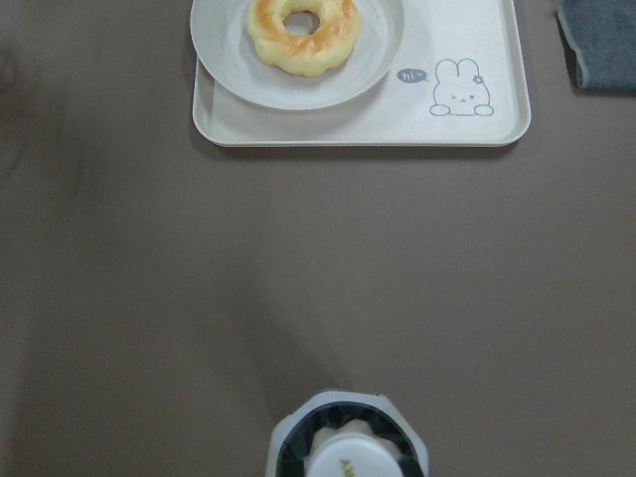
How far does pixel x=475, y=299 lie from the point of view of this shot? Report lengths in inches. Pixel x=475, y=299 sits about 15.1 inches away.
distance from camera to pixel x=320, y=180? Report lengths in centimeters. Close to 41.1 centimeters.
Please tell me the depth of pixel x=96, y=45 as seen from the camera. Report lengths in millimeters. 449 millimeters or so.
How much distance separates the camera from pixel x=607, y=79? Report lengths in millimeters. Approximately 432 millimeters.
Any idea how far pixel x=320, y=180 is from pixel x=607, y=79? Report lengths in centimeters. They're about 28.8 centimeters apart.
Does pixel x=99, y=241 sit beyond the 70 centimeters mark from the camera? Nope.
